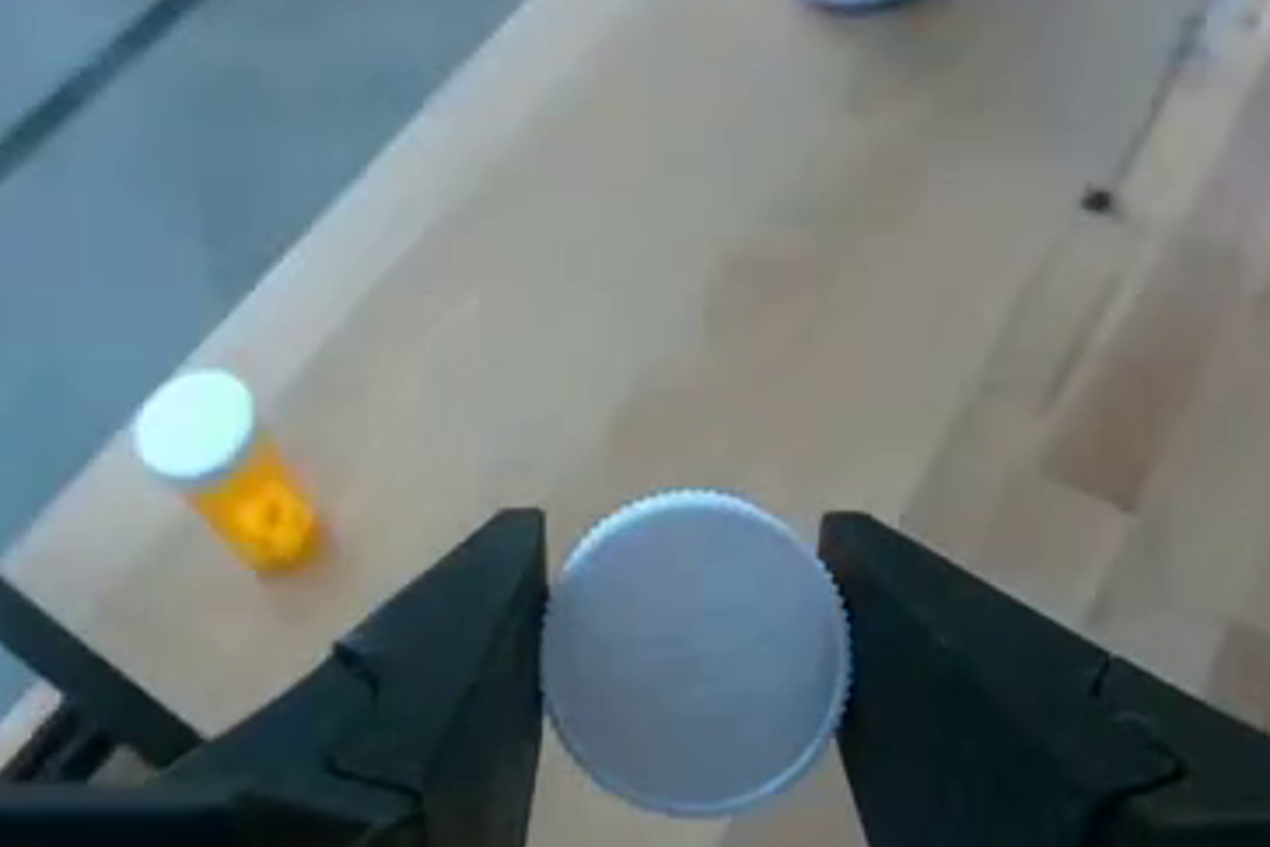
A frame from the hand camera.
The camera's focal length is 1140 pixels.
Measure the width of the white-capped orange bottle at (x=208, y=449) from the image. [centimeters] I'd say 2 cm.
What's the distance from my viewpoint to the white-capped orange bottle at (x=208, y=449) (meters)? Estimated at 0.24 m.
